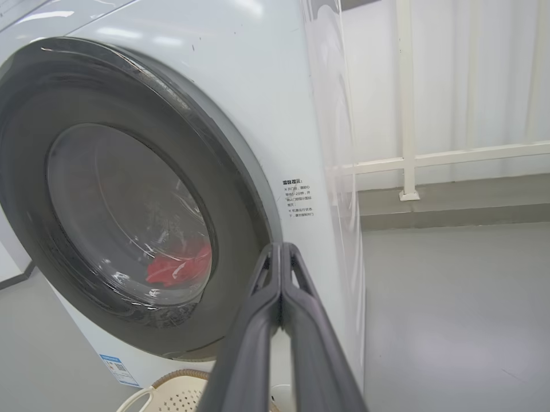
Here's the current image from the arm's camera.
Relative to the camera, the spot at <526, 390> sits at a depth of 18.8 inches.
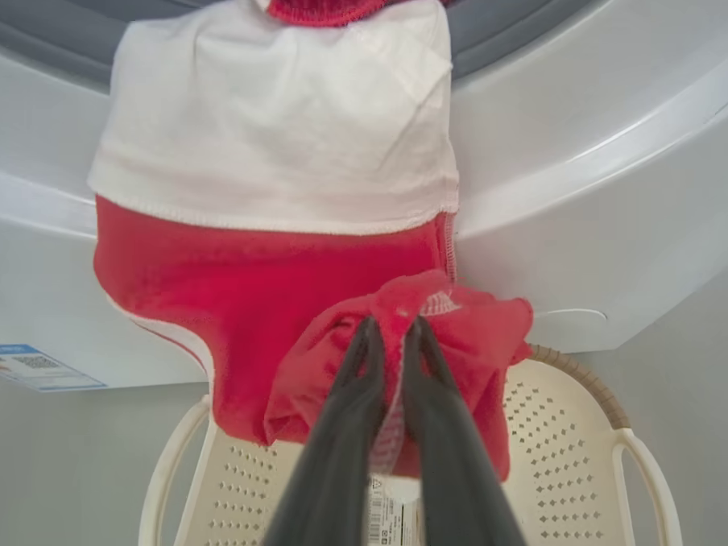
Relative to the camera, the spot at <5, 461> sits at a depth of 14.8 inches.
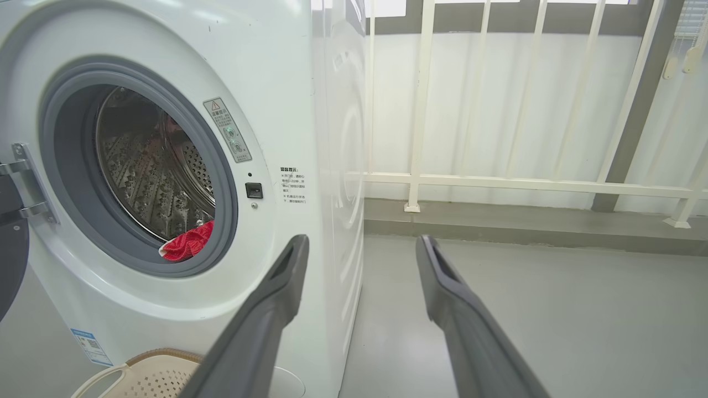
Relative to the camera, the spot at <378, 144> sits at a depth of 43.0 inches.
